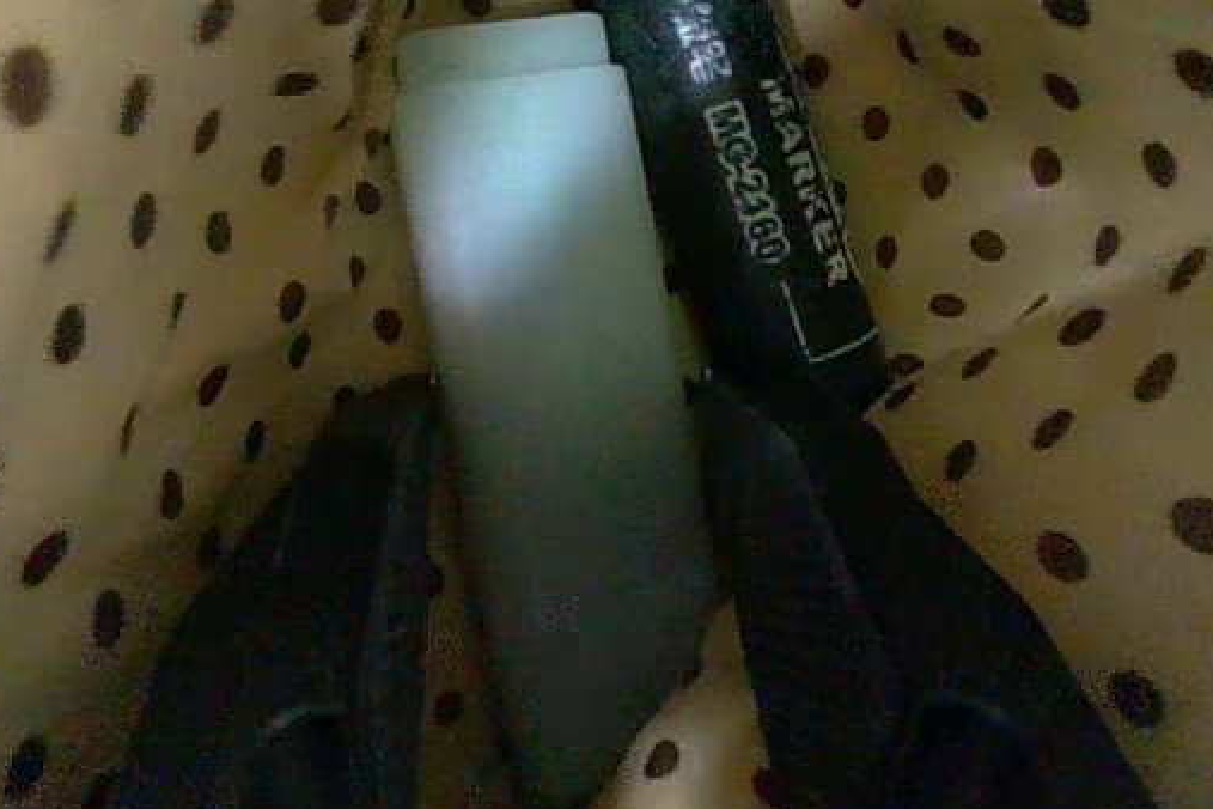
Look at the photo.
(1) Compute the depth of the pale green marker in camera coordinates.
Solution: 9cm.
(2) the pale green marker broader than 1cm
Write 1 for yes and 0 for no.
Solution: 1
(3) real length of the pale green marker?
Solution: 8cm.
